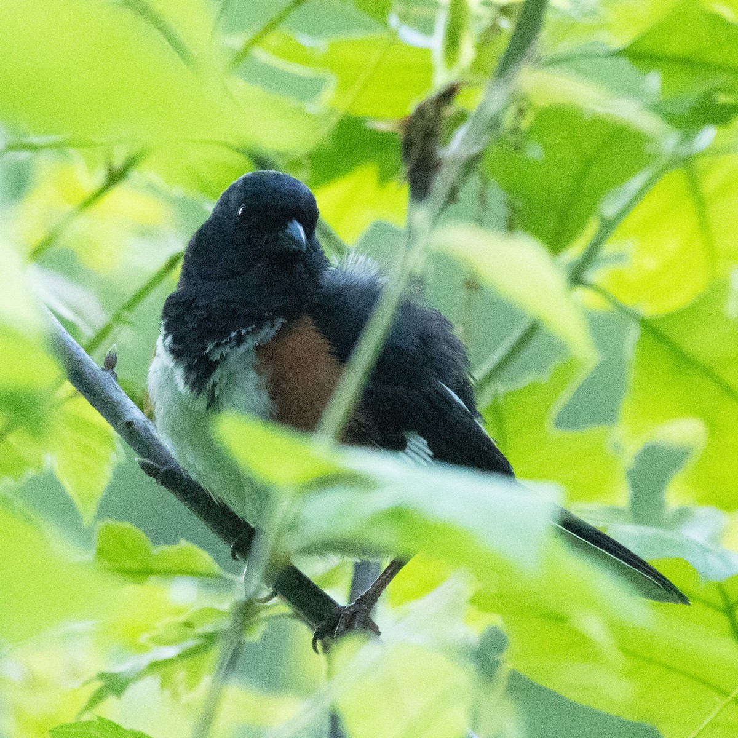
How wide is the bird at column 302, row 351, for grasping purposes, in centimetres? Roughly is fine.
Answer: 8 cm.
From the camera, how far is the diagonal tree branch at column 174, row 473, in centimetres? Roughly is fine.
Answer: 38 cm.
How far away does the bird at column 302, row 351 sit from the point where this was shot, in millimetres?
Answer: 407 mm.
